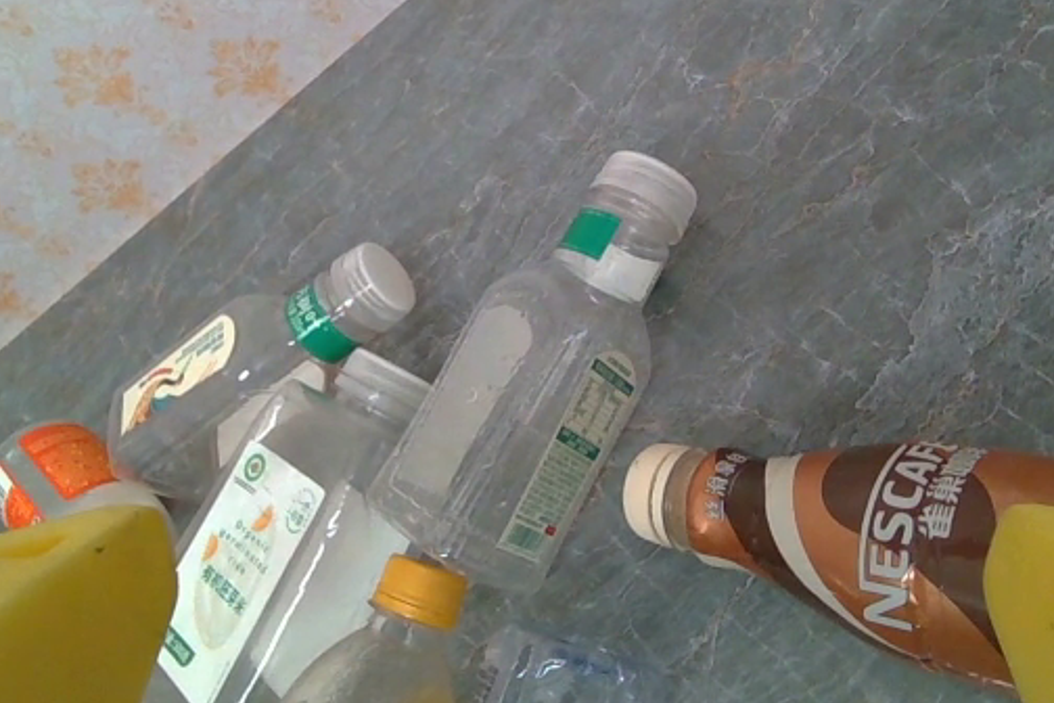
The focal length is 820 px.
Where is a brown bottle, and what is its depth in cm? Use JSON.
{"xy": [873, 534], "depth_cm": 19.6}
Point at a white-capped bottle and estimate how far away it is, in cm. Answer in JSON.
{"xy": [492, 471], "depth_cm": 26.7}
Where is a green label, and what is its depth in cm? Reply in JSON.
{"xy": [314, 331], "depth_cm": 37.3}
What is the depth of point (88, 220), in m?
0.61
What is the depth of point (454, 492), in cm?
26.7
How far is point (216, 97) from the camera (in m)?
0.58
